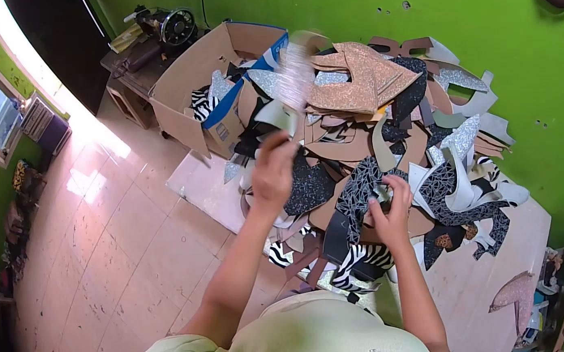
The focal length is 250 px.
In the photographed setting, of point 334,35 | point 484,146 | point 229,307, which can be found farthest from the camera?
point 334,35

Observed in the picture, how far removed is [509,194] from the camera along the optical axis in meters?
0.521

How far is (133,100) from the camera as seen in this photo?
4.465 feet

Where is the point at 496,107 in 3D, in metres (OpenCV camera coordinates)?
(0.546, -0.188, 0.452)

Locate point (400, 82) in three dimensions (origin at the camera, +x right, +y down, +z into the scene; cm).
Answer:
(25.6, -21.2, 47.9)

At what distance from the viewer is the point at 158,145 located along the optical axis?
155.7 cm

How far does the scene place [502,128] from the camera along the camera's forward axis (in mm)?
472

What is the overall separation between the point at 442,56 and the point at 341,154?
14.34 inches

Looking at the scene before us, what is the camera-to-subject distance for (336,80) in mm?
566

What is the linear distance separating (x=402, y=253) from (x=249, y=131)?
442 millimetres

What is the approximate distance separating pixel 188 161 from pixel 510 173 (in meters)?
1.019

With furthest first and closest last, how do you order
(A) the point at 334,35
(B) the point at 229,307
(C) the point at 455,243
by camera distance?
(A) the point at 334,35 > (C) the point at 455,243 > (B) the point at 229,307

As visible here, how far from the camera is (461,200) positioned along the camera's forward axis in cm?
45.4

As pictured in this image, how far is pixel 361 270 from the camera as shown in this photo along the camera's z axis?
49.5cm

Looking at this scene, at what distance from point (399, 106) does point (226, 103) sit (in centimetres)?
38.9

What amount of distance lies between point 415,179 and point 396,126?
13.0 centimetres

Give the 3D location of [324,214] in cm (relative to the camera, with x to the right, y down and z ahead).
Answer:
(9.1, 8.3, 52.9)

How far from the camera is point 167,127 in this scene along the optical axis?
62.7cm

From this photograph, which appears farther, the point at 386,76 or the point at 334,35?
the point at 334,35

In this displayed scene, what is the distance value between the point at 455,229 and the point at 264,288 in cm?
102.9

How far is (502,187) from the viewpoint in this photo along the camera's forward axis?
21.47 inches

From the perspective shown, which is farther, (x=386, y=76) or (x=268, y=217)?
(x=386, y=76)

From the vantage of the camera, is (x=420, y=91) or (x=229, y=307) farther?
(x=420, y=91)
